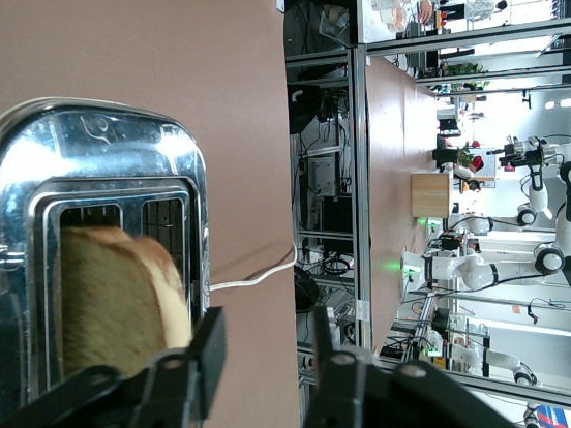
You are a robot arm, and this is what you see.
Prompt: Check whether the end effector's approach axis comes within 3 cm of the bread. Reply YES or NO.
Response: NO

Prompt: Please estimate how far the bread lies ahead of the gripper tips along its pointing axis. Use centimetres.
Response: 2.9

